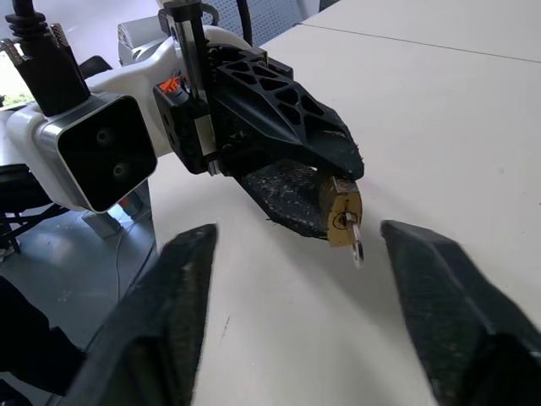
**The surface at (188, 93) and the surface at (432, 276): which one is nearer to the camera? Tell me briefly.**
The surface at (432, 276), by the look of it.

**The surface at (193, 110) and the surface at (324, 295): which one is nearer to the camera? Tell me briefly.**
The surface at (193, 110), by the look of it.

**The surface at (97, 209) and the surface at (141, 282): which one is nearer to the camera? Tell me briefly.**
The surface at (141, 282), by the look of it.

**From the camera, how far is the surface at (55, 151)? Tell me briefly.**
About 118 millimetres from the camera.

**Tell me how far it is between the surface at (141, 282) and the surface at (432, 276). Tell me briefly.**
approx 62 millimetres

**Let me check the distance from the surface at (188, 93) to the surface at (193, 110). Tell me briefly.**
It's about 8 millimetres.

